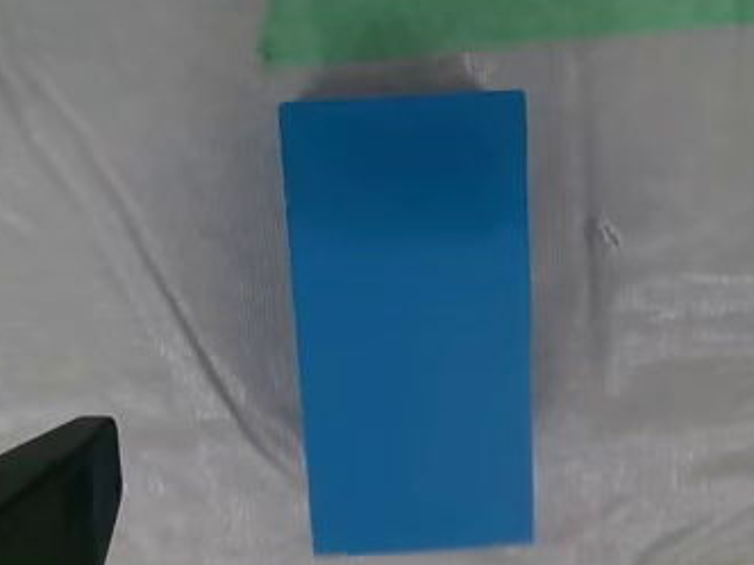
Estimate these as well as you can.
| the blue block - width | 0.04 m |
| the blue block actual length | 0.08 m |
| the blue block observed depth | 0.15 m |
